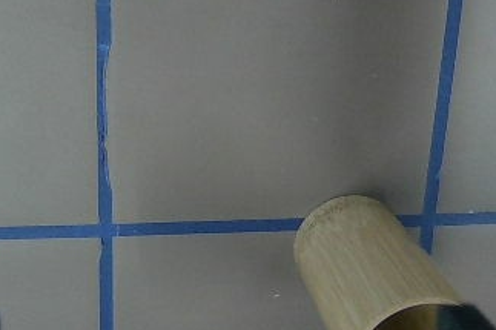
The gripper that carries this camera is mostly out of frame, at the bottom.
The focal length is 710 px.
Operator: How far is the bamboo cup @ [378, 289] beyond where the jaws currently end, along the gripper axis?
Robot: About 248 millimeters.
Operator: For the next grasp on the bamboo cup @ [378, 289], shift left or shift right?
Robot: Right.
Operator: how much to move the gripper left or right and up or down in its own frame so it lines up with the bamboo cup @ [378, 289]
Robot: 114 millimeters to the right, then 96 millimeters down.
